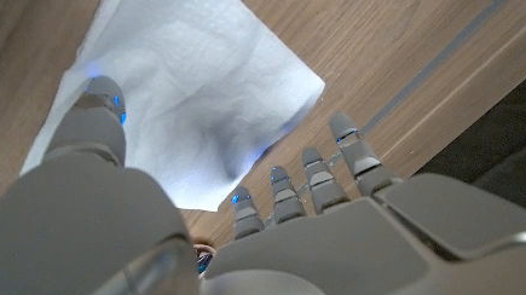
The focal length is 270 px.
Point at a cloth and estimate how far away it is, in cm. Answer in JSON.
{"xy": [189, 77], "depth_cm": 15.0}
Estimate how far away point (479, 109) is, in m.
0.41
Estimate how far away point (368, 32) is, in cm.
19.5
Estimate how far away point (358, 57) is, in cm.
20.9
